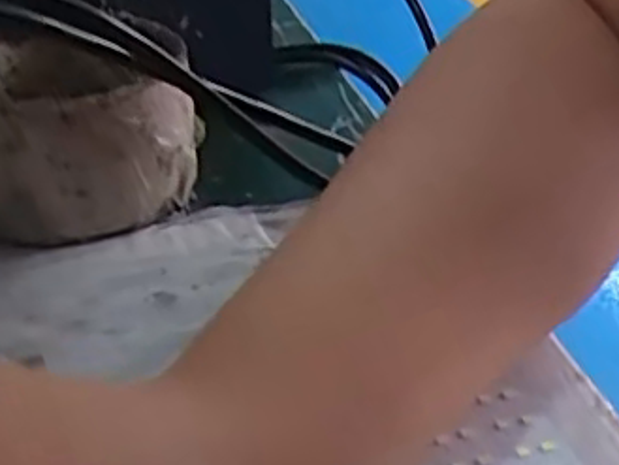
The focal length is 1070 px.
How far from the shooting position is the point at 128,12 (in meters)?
0.383

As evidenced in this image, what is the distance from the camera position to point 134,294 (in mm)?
305

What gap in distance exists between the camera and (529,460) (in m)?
0.248

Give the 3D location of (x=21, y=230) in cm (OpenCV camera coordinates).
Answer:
(-8.9, -0.1, 32.9)

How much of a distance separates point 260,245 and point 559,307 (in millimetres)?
97

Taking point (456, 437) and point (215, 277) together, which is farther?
point (215, 277)

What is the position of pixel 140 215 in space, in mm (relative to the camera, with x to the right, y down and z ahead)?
(-54, -5, 339)

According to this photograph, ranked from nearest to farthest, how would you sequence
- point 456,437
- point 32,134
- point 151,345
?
1. point 456,437
2. point 151,345
3. point 32,134

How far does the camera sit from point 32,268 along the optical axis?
31.7 cm

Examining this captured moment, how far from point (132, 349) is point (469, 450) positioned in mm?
94

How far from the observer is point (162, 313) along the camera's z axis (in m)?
0.299

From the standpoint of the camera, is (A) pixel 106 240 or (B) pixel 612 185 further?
(A) pixel 106 240

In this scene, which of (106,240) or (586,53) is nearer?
(586,53)

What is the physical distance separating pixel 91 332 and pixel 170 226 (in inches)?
2.25

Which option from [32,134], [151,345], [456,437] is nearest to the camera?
[456,437]

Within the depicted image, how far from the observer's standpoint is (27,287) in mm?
309

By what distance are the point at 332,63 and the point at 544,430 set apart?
0.237m

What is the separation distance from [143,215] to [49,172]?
0.035m

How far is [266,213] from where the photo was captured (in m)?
0.346

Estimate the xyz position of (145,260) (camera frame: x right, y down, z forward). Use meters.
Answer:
(-0.049, 0.008, 0.317)

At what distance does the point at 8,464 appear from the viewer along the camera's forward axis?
0.142 metres

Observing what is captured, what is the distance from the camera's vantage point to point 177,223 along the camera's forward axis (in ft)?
1.124
